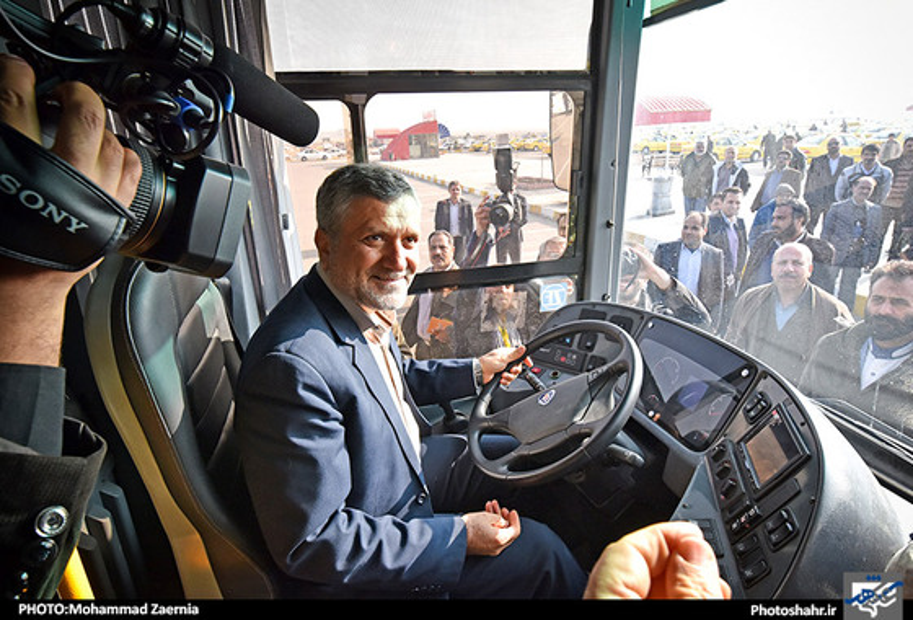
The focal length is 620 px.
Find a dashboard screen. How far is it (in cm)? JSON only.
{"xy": [690, 382], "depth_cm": 148.2}
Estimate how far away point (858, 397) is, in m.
1.434
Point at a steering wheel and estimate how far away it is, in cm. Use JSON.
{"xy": [558, 413], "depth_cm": 143.5}
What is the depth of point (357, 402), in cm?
117.7
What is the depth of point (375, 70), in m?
1.742
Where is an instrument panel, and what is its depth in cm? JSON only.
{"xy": [742, 456], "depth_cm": 125.0}
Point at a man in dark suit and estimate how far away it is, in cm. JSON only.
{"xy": [375, 426], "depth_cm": 121.4}
